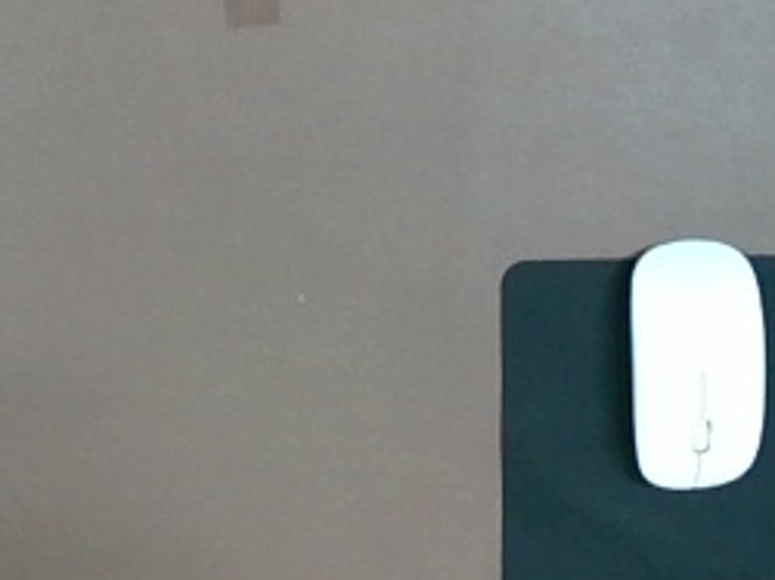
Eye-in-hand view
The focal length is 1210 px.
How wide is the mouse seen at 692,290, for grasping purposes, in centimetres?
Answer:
5.8 centimetres
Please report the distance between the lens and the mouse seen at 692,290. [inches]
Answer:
20.8 inches
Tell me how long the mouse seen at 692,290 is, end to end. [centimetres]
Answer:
11.1 centimetres
